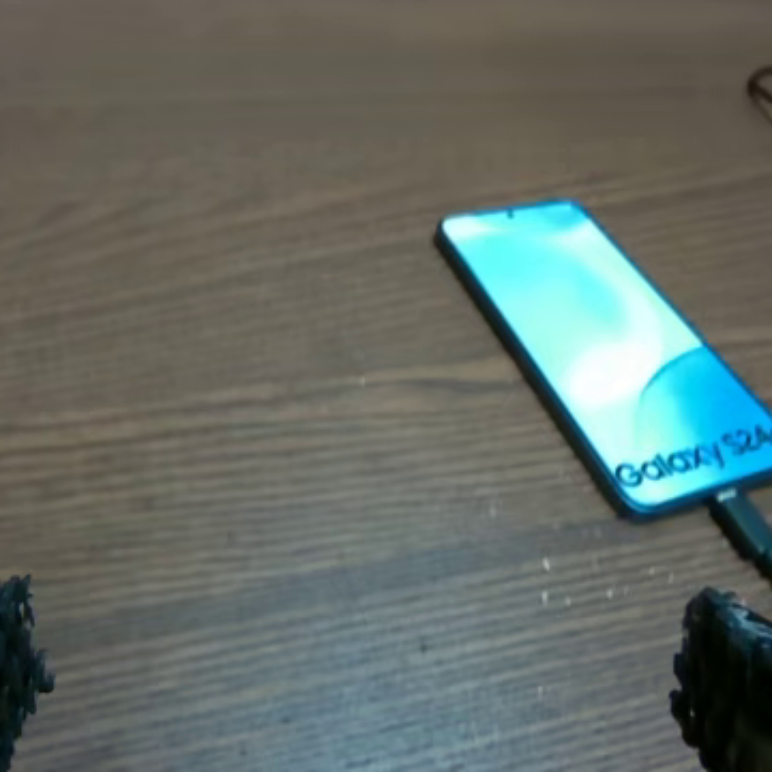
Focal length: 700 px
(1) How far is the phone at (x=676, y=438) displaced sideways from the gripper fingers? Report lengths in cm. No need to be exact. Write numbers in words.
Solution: Right: eleven centimetres
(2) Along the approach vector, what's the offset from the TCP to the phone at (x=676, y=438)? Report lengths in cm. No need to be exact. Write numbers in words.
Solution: Thirteen centimetres
